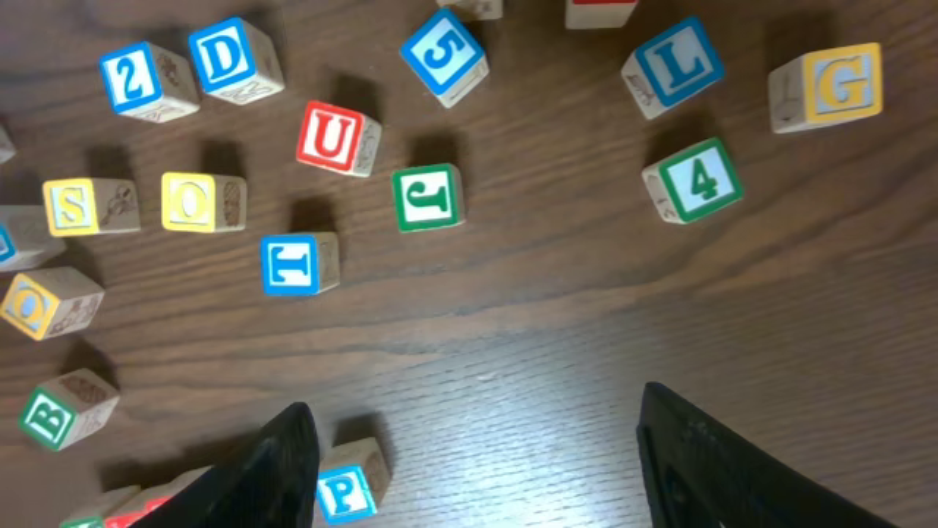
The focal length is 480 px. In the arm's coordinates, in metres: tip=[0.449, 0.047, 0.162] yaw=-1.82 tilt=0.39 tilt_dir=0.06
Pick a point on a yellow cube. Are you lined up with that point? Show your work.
Yellow cube: at (825, 87)
Where the gripper would land: (503, 308)
Gap right in the image ≈ 0.139 m
Gap up in the image ≈ 0.106 m
Image right, in the arm's axes = (cos(yaw), sin(yaw)) = (cos(-1.82), sin(-1.82)) = (-0.247, -0.969)
Image up, in the arm's axes = (-sin(yaw), cos(yaw)) = (0.969, -0.247)
Move = gap right · image right + gap up · image up = 0.139 · (-0.247, -0.969) + 0.106 · (0.969, -0.247) = (0.068, -0.161) m
Goal = tip + move = (0.449, 0.047) + (0.068, -0.161) = (0.517, -0.114) m
Distance to move = √(0.068² + (-0.161)²) = 0.175 m
Lined up (within 0.02 m)? 0.175 ≥ 0.02, so no
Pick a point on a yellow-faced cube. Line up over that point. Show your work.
Yellow-faced cube: at (202, 197)
Where the gripper would land: (503, 308)
Gap right in the image ≈ -0.153 m
Gap up in the image ≈ 0.058 m
Image right, in the arm's axes = (cos(yaw), sin(yaw)) = (cos(-1.82), sin(-1.82)) = (-0.247, -0.969)
Image up, in the arm's axes = (-sin(yaw), cos(yaw)) = (0.969, -0.247)
Move = gap right · image right + gap up · image up = -0.153 · (-0.247, -0.969) + 0.058 · (0.969, -0.247) = (0.094, 0.134) m
Goal = tip + move = (0.449, 0.047) + (0.094, 0.134) = (0.543, 0.181) m
Distance to move = √(0.094² + 0.134²) = 0.164 m
Already lined up (within 0.02 m)? 0.164 ≥ 0.02, so no
